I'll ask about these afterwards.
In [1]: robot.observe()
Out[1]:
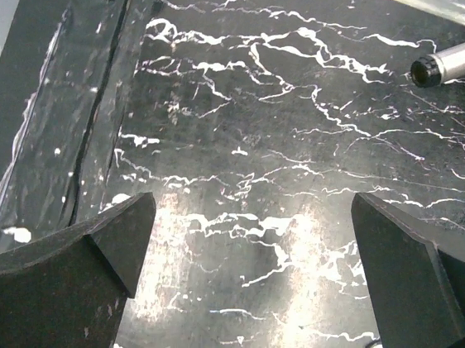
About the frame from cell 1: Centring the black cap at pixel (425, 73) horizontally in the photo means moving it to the left.
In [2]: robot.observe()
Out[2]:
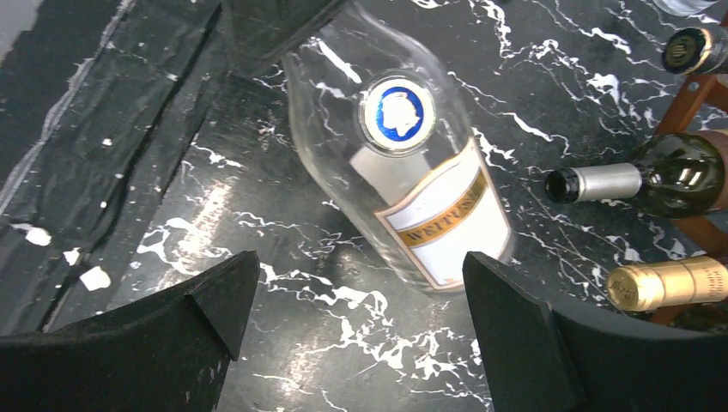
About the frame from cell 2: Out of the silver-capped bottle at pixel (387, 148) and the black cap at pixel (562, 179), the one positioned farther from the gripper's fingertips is the black cap.
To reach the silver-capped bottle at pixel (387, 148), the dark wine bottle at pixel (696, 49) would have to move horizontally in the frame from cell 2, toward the left.
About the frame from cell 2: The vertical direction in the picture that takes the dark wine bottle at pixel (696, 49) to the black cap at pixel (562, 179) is down.
